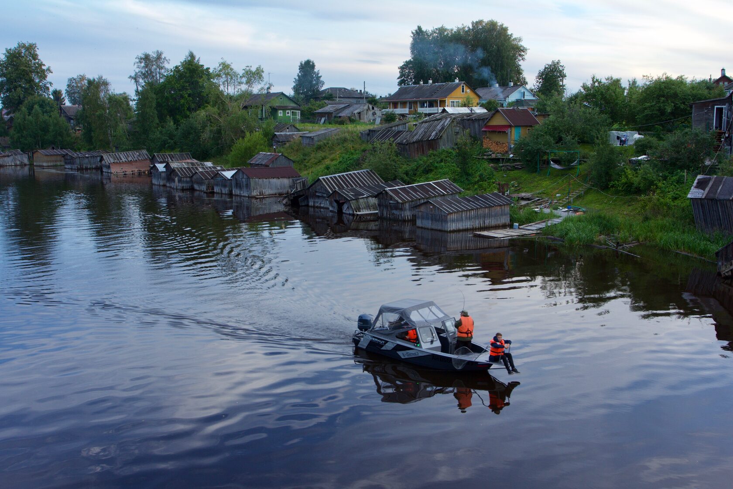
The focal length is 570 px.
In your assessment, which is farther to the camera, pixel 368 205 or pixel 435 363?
pixel 368 205

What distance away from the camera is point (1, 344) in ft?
75.6

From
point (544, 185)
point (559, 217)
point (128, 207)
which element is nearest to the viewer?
point (559, 217)

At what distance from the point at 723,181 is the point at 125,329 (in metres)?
33.7

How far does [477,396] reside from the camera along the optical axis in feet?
60.4

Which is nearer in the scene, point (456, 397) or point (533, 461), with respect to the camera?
point (533, 461)

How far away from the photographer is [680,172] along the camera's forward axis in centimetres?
4131

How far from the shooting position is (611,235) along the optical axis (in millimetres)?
38469

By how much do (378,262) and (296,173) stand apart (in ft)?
125

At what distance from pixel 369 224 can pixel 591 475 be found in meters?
37.1

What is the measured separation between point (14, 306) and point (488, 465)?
24258 millimetres

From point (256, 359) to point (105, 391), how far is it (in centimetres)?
515

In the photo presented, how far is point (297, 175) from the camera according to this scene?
2776 inches

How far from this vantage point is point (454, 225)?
43.9 metres

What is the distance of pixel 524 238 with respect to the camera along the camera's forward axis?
41.1 meters

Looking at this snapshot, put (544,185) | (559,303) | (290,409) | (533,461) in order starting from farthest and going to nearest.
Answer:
(544,185) > (559,303) > (290,409) > (533,461)

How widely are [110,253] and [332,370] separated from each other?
25.0 m

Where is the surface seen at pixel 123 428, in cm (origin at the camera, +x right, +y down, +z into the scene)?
(-708, 535, 1650)

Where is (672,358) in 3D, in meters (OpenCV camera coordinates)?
(11.11, 4.14, 20.56)

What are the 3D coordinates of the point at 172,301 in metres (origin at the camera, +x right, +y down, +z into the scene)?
(-9.44, 2.77, 27.53)

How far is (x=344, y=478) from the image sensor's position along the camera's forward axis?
14016 mm

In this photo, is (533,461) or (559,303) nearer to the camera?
(533,461)

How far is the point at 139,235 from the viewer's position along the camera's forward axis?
45.6 metres
